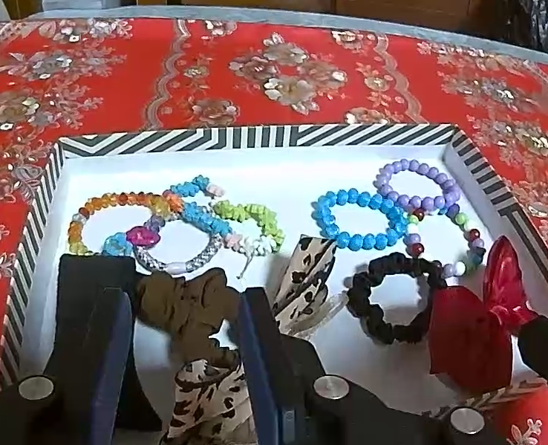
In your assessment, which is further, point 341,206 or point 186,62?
point 186,62

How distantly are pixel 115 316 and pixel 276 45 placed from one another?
0.493 meters

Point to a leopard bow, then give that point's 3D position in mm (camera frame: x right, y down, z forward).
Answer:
[209, 399], at (-24, 72, 175)

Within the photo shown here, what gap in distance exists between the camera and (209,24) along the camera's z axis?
0.536 meters

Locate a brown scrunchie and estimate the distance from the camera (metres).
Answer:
[186, 299], 0.236 metres

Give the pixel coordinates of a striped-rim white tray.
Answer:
[261, 137]

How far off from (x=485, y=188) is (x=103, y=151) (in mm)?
296

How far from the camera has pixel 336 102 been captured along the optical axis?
44.7 centimetres

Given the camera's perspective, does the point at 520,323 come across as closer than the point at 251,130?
Yes

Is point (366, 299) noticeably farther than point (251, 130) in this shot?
No

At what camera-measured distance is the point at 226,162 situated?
345 millimetres

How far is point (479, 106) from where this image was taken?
0.478 meters

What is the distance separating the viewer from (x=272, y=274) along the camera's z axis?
0.283 m

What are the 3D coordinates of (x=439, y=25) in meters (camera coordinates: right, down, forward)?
(0.401, -0.438, 0.943)

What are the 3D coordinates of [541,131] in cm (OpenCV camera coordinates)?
(31.7, -9.6, 46.0)

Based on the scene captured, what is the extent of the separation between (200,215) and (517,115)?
0.401m

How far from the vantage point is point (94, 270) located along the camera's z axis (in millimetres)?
234

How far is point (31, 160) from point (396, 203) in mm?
296

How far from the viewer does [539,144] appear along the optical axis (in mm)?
439

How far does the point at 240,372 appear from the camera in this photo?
20.2 centimetres
